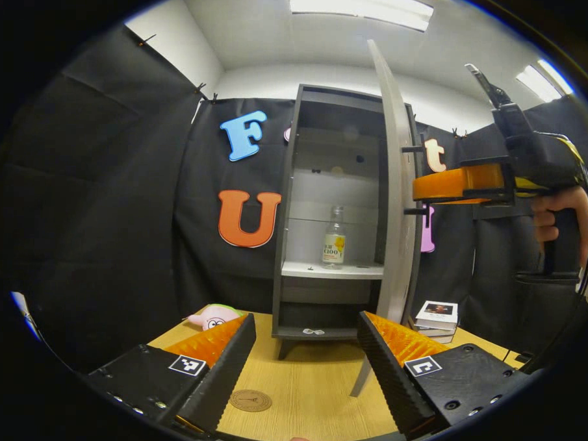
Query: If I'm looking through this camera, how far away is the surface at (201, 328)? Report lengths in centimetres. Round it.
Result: Roughly 63 centimetres from the viewpoint.
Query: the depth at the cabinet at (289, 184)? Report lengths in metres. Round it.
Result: It's roughly 0.52 metres from the lens.
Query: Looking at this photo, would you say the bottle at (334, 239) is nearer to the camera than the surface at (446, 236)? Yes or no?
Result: Yes
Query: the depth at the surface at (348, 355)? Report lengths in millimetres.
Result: Estimated at 508 millimetres.
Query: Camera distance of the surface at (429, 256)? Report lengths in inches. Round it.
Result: Close to 38 inches.
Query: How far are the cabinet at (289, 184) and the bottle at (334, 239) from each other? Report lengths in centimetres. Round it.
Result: Estimated: 21 centimetres.
